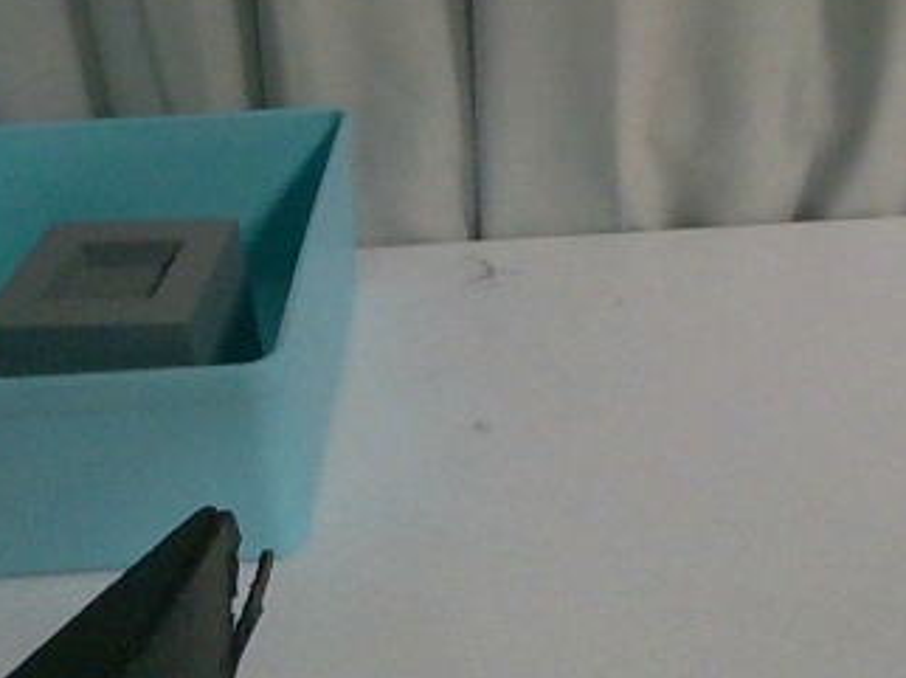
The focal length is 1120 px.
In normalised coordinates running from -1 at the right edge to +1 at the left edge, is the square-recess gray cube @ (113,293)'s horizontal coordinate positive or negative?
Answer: Positive
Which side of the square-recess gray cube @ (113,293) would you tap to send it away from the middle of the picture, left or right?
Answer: Right
